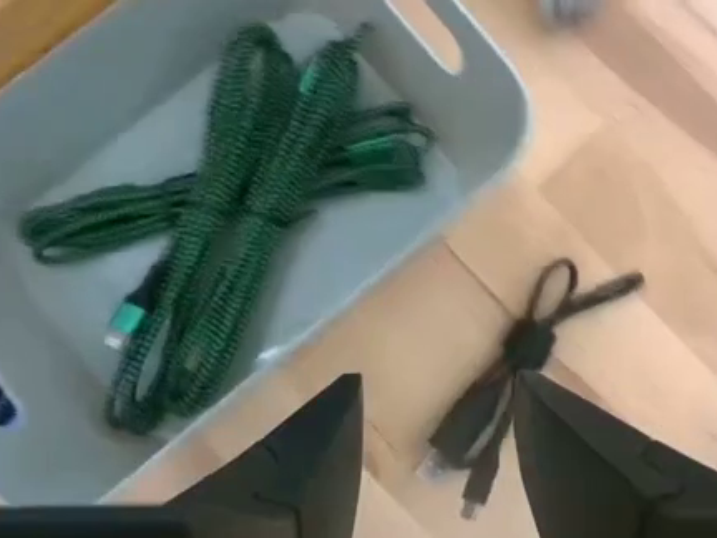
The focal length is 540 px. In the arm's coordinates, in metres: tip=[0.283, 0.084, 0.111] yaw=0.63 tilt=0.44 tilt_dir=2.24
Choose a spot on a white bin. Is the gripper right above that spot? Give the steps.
White bin: pixel (92, 125)
Where the gripper would land: (422, 368)
Gap right in the image ≈ -0.134 m
Gap up in the image ≈ 0.099 m
Image right, in the arm's axes = (cos(yaw), sin(yaw)) = (cos(0.63), sin(0.63)) = (0.808, 0.589)
Image up, in the arm's axes = (-sin(yaw), cos(yaw)) = (-0.589, 0.808)
Move = gap right × image right + gap up × image up = -0.134 × (0.808, 0.589) + 0.099 × (-0.589, 0.808) = (-0.167, 0.001) m
Goal = tip + move = (0.283, 0.084) + (-0.167, 0.001) = (0.116, 0.085) m
Length of the move = √((-0.167)² + 0.001²) = 0.167 m
Lined up (within 0.02 m)? 0.167 ≥ 0.02, so no
